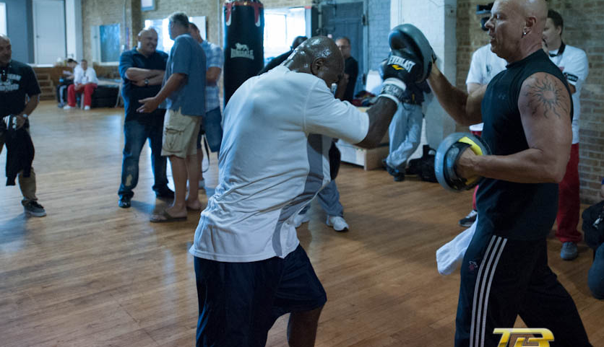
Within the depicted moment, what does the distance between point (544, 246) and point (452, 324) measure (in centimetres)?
105

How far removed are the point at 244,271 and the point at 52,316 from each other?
5.28 feet

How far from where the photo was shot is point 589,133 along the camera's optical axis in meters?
5.44

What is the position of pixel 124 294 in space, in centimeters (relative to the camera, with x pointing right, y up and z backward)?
(-96, -66, -322)

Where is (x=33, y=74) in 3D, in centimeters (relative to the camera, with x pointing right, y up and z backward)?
(-206, 76, -453)

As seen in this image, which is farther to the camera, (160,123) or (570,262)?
(160,123)

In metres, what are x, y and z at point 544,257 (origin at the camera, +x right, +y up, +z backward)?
(0.82, -0.28, -2.06)

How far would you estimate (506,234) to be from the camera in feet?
6.31

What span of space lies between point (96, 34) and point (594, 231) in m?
16.8

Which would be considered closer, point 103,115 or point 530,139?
point 530,139

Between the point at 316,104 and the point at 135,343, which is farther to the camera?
the point at 135,343

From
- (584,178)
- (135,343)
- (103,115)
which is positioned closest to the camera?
(135,343)

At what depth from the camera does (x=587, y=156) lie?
548 centimetres

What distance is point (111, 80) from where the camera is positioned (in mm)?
15997

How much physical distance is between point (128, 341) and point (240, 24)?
2.72 meters

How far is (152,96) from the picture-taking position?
490 centimetres

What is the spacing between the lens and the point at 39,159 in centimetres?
721

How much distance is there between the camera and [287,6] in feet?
34.2

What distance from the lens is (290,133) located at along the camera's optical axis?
179cm

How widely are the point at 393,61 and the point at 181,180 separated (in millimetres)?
2803

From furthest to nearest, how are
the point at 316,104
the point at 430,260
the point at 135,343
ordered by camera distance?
1. the point at 430,260
2. the point at 135,343
3. the point at 316,104

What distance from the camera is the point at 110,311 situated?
3.01 metres

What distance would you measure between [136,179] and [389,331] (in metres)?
3.00
